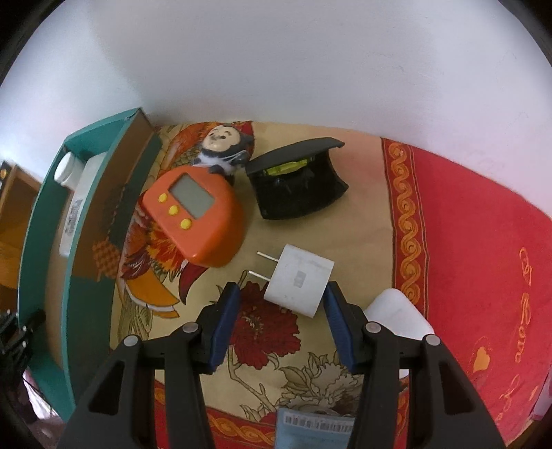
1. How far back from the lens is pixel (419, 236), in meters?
~0.133 meters
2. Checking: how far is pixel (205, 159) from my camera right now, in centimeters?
~12.3 centimeters
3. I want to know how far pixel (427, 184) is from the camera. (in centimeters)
~14.6 centimeters
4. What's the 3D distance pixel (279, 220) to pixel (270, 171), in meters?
~0.037 meters
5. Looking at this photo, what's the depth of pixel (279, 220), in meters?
~0.145 meters
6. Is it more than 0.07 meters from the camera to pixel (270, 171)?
Yes
